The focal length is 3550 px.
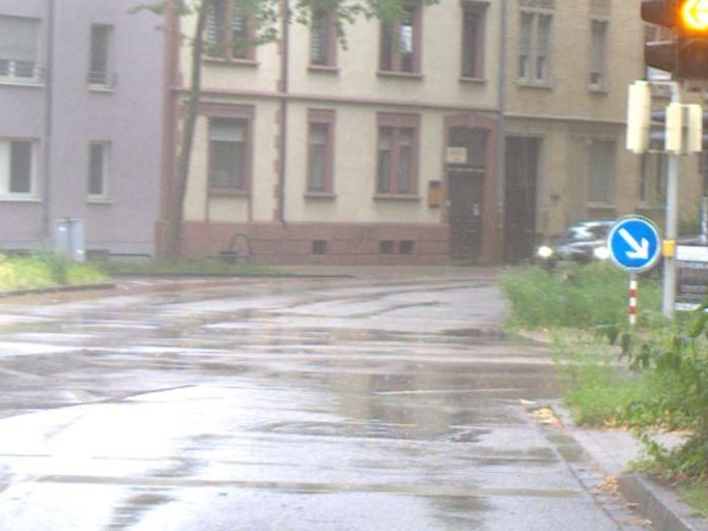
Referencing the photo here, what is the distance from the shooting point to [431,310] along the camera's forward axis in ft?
140

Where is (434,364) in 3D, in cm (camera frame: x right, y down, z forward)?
(97, 118, 4277)

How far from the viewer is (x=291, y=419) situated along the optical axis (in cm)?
2406

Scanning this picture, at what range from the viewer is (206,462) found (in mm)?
20208

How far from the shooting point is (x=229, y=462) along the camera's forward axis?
20136 mm

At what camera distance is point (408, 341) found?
1675 inches

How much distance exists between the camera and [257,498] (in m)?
18.2

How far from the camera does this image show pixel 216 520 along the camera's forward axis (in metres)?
17.0

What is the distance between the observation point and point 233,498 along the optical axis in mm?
18289

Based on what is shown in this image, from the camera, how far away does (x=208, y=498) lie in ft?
60.7
